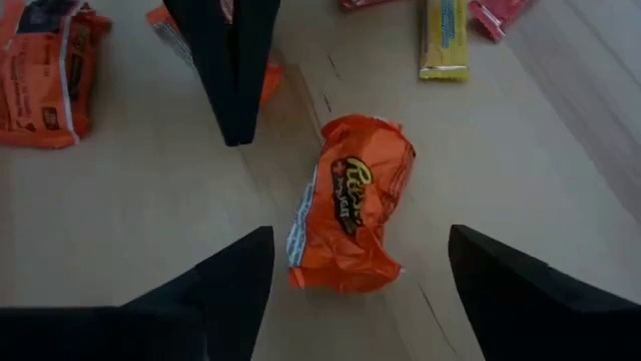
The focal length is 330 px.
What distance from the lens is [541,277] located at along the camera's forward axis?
0.067 meters

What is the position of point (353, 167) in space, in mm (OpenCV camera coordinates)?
(10, -5, 113)

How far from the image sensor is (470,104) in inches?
5.99

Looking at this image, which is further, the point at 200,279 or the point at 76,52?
the point at 76,52

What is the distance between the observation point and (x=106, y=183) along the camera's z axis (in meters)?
0.131

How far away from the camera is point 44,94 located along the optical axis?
12.7cm

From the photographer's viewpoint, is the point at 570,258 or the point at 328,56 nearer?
the point at 570,258

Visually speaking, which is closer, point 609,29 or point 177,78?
point 177,78

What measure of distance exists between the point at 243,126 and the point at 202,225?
0.142 ft

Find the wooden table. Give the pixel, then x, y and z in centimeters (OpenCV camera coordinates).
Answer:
[131,202], at (-7.6, 0.8, 12.8)

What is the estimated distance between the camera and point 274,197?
0.131 metres

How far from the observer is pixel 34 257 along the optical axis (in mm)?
119

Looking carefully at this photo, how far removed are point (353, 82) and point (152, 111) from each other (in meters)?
0.092

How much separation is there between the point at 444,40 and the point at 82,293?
0.185 meters

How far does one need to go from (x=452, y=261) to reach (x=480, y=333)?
21mm

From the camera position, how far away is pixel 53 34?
0.430 feet

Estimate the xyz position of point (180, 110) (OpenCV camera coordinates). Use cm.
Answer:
(-6.4, -3.2, 14.5)

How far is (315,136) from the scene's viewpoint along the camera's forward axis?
14.2 cm
